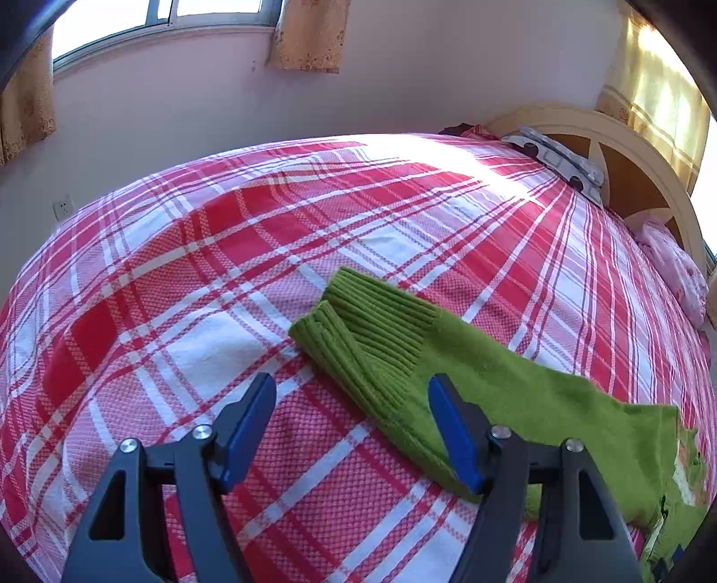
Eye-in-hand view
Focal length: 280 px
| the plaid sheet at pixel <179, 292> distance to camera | 14.5 cm |
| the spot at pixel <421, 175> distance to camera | 34.1 cm |
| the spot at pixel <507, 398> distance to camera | 13.7 cm |
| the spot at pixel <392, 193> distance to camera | 27.9 cm |
